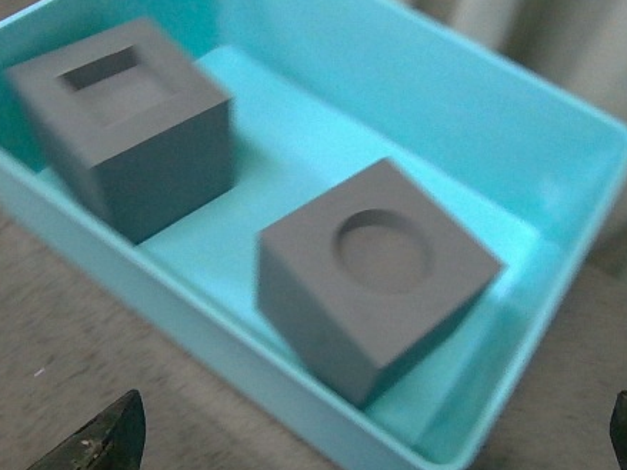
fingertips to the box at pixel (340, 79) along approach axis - 12.8 inches
